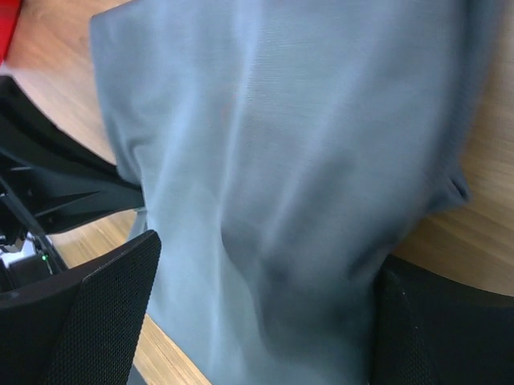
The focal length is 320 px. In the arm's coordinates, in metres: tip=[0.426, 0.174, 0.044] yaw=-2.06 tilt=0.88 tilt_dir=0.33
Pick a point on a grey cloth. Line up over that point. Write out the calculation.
Grey cloth: at (287, 132)
Going straight down, the gripper lands at: (246, 235)
Offset right in the image ≈ 0.019 m
Offset up in the image ≈ 0.049 m
Image right, in the arm's axes = (cos(yaw), sin(yaw)) = (cos(-2.06), sin(-2.06)) = (-0.470, -0.883)
Image up, in the arm's axes = (-sin(yaw), cos(yaw)) = (0.883, -0.470)
Move = offset right · image right + offset up · image up = 0.019 · (-0.470, -0.883) + 0.049 · (0.883, -0.470) = (0.034, -0.040) m
Target = tip + move = (0.426, 0.174) + (0.034, -0.040) = (0.460, 0.134) m
Distance to move = √(0.034² + (-0.040)²) = 0.052 m
Lined up to begin with (within 0.02 m)? 0.052 ≥ 0.02, so no
